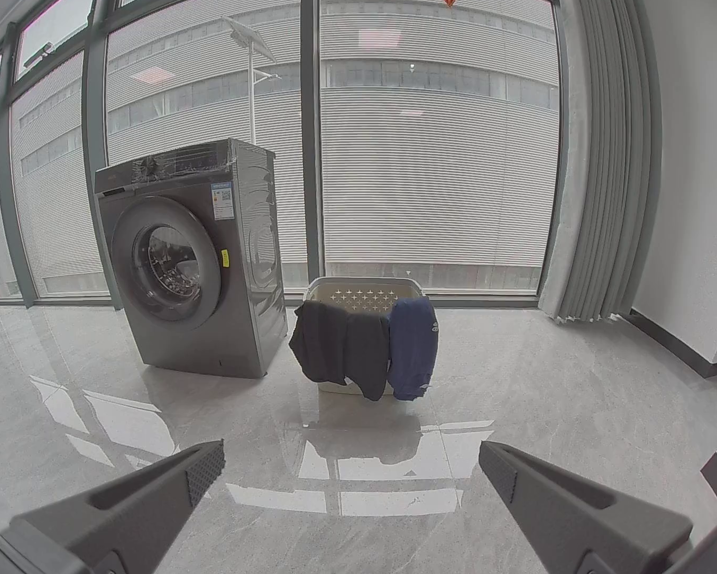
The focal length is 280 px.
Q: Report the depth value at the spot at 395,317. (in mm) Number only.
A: 767
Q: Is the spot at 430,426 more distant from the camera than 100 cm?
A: No.
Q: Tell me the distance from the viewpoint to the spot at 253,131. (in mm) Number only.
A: 1343
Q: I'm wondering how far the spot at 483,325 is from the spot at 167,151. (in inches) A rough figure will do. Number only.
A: 62
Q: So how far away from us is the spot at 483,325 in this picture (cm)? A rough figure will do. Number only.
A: 141
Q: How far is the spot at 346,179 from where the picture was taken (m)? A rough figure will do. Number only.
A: 1.46
